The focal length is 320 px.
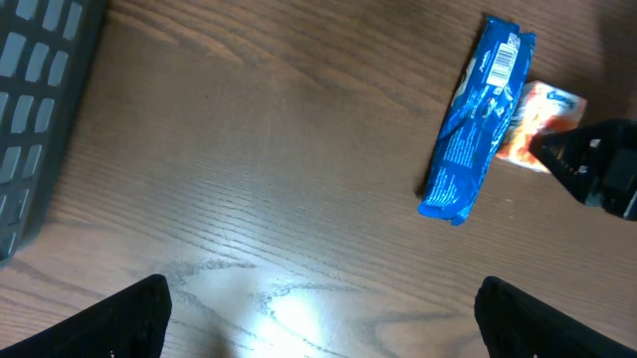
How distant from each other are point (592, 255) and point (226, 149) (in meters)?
0.396

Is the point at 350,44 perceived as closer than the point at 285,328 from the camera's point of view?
Yes

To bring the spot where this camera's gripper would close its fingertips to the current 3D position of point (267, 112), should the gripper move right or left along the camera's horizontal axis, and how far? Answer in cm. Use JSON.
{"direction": "left", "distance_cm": 5.0}

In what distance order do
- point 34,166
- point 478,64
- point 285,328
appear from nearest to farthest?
point 34,166 → point 478,64 → point 285,328

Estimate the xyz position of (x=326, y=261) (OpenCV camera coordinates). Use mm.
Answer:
(5, 81, 322)

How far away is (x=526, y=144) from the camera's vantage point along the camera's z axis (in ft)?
0.978

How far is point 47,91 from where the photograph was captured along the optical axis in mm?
232

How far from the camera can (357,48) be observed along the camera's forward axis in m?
0.301

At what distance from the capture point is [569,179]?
253 millimetres

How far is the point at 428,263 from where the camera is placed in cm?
33.0

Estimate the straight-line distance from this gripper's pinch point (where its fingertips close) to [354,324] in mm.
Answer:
265

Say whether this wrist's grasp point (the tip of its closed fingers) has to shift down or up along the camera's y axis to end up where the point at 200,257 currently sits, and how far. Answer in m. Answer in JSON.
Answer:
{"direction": "down", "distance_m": 0.041}

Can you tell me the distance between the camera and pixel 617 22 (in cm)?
31.5

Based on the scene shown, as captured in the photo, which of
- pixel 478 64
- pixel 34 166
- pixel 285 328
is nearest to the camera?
pixel 34 166

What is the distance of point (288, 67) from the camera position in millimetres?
298

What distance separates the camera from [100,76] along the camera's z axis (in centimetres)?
28.7

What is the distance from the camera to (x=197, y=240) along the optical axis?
31.0 cm

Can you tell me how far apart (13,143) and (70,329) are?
0.745ft

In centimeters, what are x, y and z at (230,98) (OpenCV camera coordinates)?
(-8.4, -7.5, 29.8)

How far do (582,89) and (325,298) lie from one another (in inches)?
13.11

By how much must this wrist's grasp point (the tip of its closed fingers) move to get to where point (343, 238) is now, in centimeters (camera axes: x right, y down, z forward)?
(2.3, 2.4, 22.5)

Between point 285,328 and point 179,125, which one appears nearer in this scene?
point 179,125

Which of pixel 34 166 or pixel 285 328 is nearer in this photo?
pixel 34 166

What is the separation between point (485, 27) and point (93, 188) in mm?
400

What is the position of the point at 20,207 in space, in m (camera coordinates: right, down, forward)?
(-0.237, 0.022, 0.252)

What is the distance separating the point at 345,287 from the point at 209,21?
0.931 feet

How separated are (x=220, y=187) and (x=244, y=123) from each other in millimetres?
64
